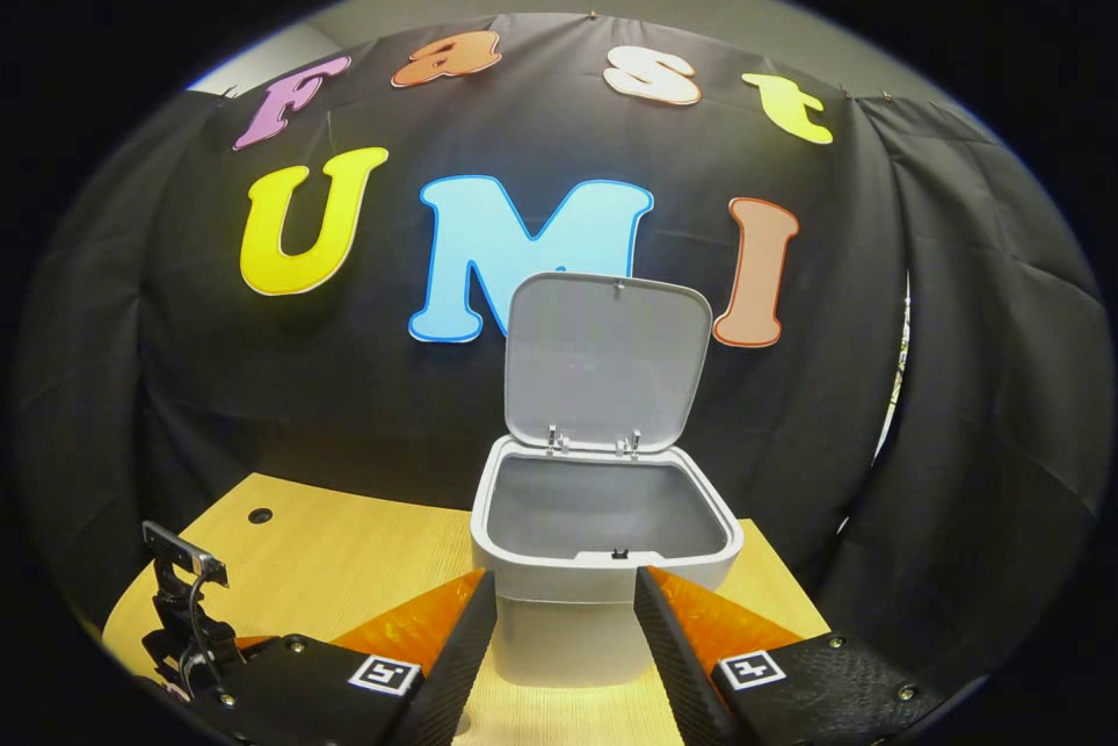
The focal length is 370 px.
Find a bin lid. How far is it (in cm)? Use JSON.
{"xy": [607, 332], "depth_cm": 32.5}
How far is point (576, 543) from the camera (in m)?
0.449
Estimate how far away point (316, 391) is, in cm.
54.7
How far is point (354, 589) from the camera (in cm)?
42.4
